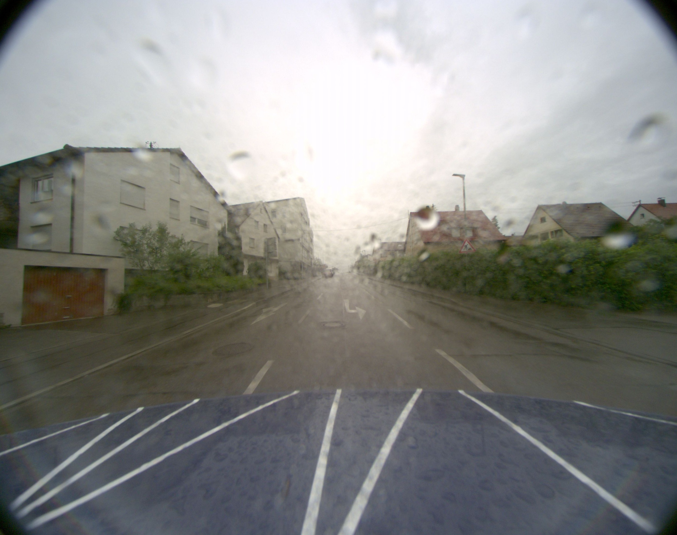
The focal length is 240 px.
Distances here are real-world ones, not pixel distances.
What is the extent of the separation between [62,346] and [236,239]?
1483 centimetres

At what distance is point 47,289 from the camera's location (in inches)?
360

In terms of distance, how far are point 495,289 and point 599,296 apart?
3275 millimetres

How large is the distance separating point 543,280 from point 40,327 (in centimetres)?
1917

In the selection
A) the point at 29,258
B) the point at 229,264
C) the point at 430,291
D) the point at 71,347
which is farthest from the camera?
the point at 229,264

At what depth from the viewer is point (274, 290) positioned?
18864 mm

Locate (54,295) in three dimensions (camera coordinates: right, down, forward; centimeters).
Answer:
(-1122, 99, 936)

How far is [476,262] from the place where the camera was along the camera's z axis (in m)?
11.3

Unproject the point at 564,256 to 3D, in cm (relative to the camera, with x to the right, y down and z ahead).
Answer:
(844, -49, 893)

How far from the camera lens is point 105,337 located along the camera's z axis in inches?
251

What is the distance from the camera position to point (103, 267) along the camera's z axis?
35.2 ft

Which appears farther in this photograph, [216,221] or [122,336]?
[216,221]

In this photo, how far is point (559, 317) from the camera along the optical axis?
917 centimetres

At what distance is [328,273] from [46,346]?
4124 cm

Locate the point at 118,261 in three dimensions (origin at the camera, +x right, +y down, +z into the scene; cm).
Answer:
(-1053, -43, 1130)

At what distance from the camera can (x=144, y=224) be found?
14.8 m

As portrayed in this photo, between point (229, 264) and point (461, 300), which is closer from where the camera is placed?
point (461, 300)

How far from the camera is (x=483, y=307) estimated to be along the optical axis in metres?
9.44

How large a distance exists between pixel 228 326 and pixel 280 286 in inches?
630

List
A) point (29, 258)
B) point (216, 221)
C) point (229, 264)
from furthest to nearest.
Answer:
point (216, 221), point (229, 264), point (29, 258)

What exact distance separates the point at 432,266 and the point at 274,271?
2761 cm

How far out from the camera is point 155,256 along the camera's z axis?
13089 mm

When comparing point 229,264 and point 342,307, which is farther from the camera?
point 229,264
